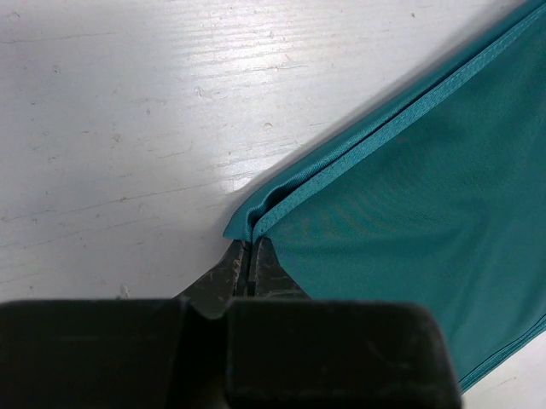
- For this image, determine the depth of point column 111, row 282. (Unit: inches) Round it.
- 5 inches from the camera.
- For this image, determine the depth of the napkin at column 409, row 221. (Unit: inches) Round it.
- 7 inches from the camera.
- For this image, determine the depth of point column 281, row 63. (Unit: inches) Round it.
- 5 inches from the camera.
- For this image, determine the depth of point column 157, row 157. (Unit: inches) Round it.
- 5 inches from the camera.
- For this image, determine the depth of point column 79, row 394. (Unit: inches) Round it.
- 1 inch from the camera.
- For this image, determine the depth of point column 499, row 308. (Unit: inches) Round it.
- 9 inches from the camera.
